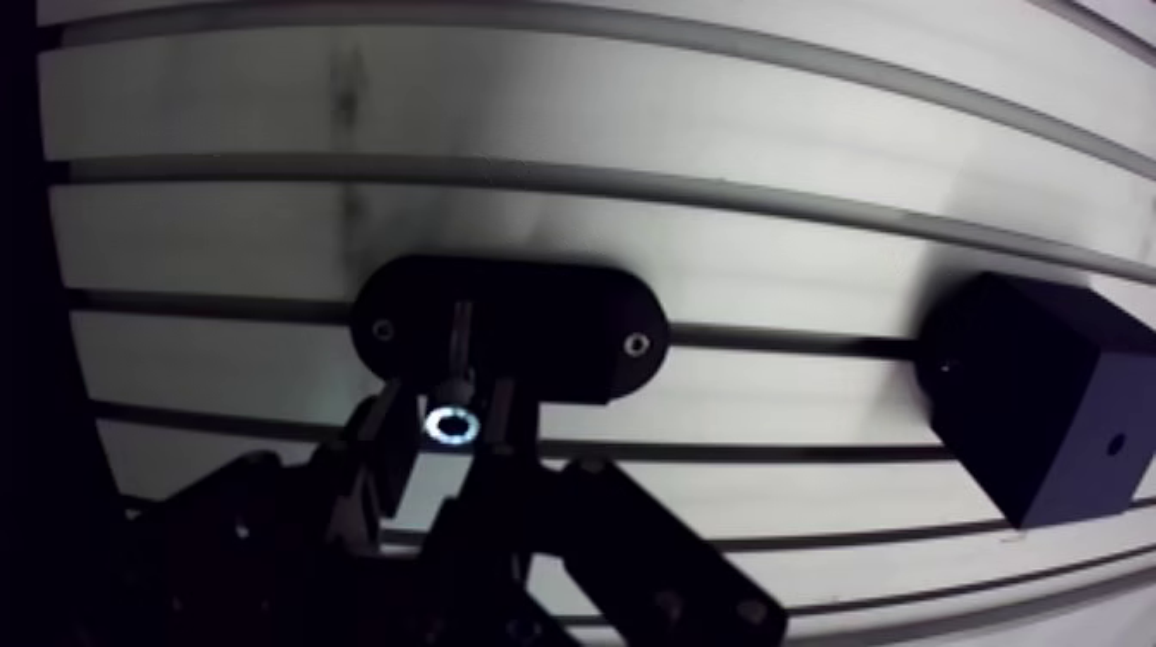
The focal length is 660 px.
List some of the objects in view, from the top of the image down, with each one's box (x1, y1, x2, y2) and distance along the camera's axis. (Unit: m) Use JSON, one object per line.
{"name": "black oval plate", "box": [349, 256, 669, 404], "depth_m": 0.207}
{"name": "black plastic block", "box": [917, 274, 1156, 528], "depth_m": 0.187}

